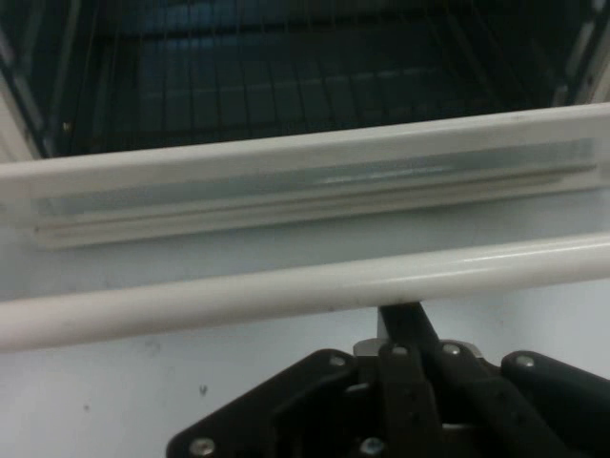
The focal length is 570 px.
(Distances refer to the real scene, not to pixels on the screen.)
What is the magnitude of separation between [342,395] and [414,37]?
1.765 feet

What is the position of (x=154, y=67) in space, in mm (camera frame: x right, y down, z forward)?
(-151, -162, 582)

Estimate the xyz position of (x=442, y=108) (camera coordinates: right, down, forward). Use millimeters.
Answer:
(127, -111, 535)

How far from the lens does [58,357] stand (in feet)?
1.321

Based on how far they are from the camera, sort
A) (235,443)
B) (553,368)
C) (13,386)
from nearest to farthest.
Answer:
(235,443) → (553,368) → (13,386)

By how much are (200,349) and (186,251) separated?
0.278 ft

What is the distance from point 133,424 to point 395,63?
0.409 metres

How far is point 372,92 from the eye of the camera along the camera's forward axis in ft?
1.824

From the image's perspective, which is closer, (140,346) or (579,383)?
(579,383)

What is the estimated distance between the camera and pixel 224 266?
0.440 m

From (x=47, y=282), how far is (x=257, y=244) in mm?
160

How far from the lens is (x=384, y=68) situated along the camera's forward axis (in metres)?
0.575

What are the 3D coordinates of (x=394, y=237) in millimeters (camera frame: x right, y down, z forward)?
(70, 7, 455)

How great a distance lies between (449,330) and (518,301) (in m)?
0.060

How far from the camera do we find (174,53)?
1.953ft

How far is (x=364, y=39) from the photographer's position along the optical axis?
0.605 meters

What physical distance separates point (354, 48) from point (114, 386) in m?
0.401

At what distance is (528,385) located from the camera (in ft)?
0.434

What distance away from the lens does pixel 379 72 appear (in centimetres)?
57.3

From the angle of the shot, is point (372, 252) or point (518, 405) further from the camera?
point (372, 252)

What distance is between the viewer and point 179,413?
376 mm

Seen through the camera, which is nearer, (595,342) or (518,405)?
(518,405)

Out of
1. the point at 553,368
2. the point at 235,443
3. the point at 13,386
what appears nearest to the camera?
the point at 235,443
